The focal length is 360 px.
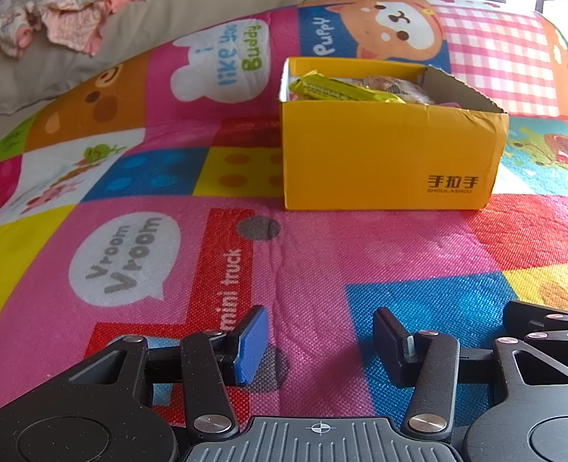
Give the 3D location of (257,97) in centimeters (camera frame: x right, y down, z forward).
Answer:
(-3.5, -16.2, 42.7)

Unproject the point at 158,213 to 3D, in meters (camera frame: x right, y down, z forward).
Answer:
(-0.090, -0.012, 0.250)

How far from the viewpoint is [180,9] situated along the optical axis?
0.940 meters

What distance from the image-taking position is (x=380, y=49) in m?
0.420

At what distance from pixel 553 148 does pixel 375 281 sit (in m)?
0.361

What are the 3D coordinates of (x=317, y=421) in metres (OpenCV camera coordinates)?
(0.006, 0.036, 0.062)

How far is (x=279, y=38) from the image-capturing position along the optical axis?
426 millimetres

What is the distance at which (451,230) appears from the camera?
233 mm

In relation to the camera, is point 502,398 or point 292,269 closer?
point 502,398

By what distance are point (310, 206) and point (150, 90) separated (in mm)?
307

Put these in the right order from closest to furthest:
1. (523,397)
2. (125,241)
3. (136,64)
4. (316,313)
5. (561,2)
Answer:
(523,397) < (316,313) < (125,241) < (136,64) < (561,2)

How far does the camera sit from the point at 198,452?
5.4cm

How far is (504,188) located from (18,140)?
62.4cm

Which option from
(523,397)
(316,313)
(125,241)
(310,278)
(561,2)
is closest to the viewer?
(523,397)

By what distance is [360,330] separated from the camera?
16.7 cm

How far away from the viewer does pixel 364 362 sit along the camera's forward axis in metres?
0.150

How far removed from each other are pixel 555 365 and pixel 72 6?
137.2 cm

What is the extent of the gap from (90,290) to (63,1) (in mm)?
1238

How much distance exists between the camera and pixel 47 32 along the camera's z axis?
896 mm

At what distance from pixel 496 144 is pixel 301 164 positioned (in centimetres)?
13.8

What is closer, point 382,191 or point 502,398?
point 502,398

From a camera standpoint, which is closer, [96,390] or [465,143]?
[96,390]

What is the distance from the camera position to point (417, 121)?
214 millimetres
